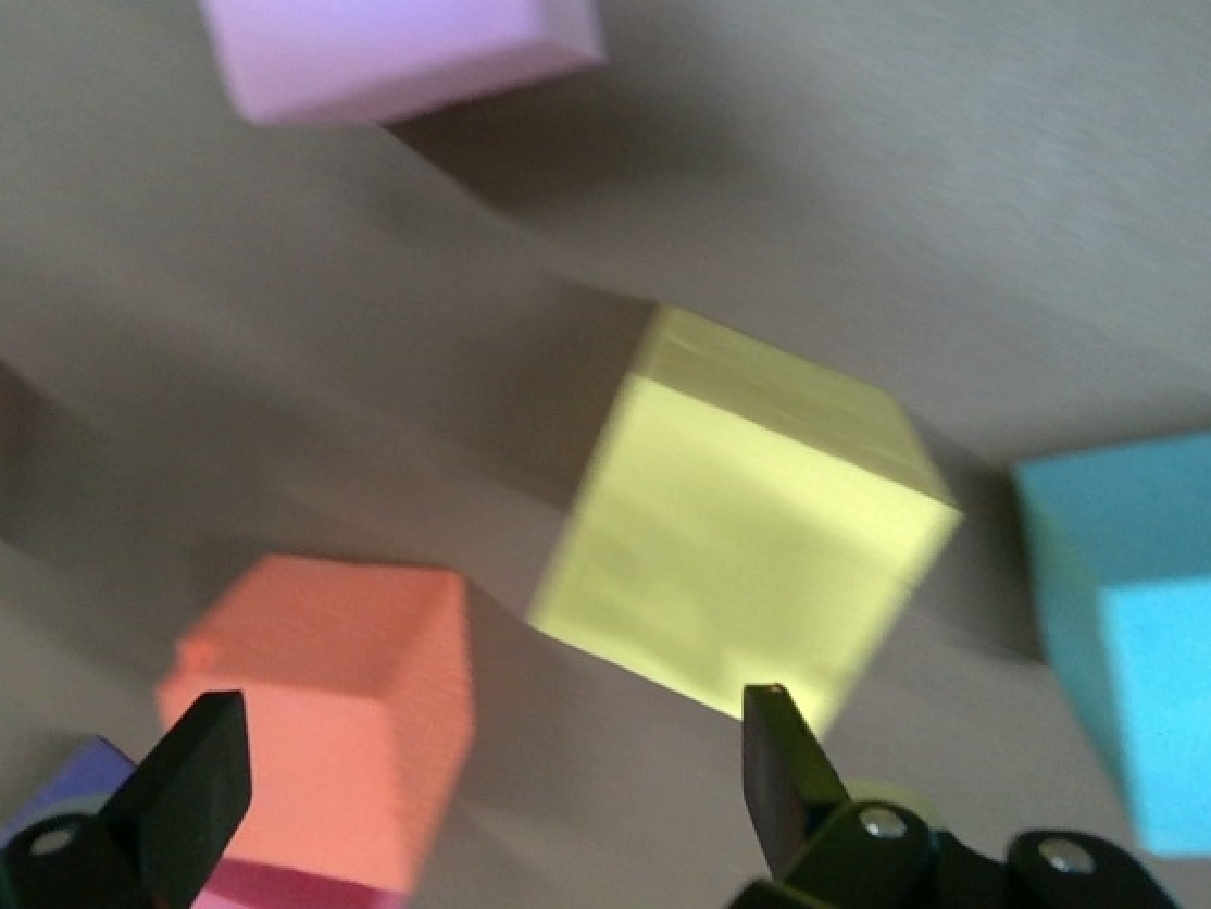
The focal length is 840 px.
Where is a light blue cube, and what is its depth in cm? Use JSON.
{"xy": [1157, 627], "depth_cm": 14.7}
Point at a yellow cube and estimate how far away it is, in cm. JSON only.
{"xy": [744, 542], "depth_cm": 15.4}
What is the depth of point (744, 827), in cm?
25.3
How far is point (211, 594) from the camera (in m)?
0.272
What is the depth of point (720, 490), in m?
0.152
